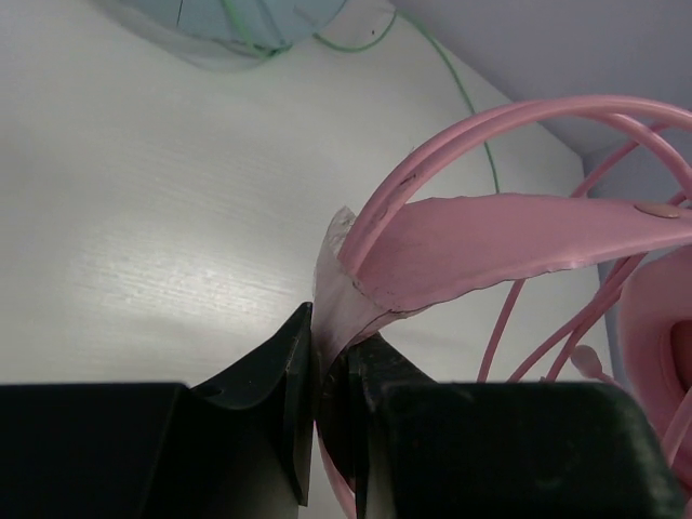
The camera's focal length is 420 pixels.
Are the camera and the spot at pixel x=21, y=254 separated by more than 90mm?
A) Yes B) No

A) Yes

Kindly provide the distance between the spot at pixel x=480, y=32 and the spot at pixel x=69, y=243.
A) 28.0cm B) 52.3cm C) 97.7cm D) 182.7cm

B) 52.3cm

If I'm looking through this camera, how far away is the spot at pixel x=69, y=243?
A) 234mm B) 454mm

A) 234mm

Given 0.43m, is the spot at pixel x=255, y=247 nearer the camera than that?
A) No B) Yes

B) Yes

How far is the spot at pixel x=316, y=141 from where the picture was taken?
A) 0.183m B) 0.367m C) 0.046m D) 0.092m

B) 0.367m

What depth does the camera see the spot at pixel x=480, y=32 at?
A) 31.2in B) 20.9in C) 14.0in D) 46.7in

B) 20.9in

